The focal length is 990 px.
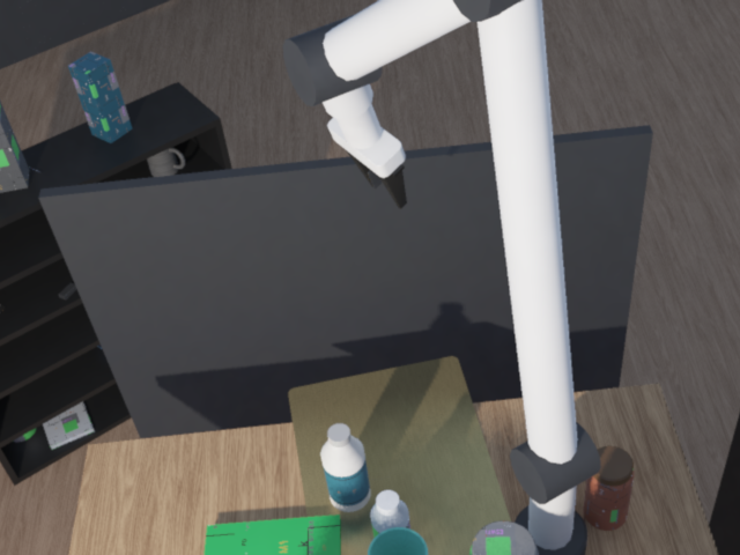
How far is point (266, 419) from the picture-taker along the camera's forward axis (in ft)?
6.100

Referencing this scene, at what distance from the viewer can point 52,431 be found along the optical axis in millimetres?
2740

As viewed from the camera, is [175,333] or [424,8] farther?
[175,333]

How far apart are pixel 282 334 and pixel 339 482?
405 mm

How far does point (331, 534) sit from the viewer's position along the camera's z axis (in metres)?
1.368

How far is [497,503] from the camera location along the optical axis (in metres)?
1.392

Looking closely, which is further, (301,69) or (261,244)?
(261,244)

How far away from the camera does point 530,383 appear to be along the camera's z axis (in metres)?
1.105

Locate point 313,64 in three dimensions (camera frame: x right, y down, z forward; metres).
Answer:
(-0.058, -0.220, 1.030)

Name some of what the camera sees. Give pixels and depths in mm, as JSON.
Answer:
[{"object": "bottle", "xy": [346, 470], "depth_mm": 1335}, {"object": "jar", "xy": [609, 489], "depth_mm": 1275}]

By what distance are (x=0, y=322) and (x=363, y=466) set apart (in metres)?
1.386

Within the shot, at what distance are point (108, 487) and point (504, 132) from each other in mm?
876

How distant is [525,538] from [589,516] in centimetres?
19.0

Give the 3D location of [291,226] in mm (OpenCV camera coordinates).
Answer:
(-120, -79, 1532)

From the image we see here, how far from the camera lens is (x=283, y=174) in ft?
4.794

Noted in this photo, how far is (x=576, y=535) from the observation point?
4.284 feet

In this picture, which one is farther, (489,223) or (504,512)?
(489,223)

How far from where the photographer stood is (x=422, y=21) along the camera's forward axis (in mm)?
916
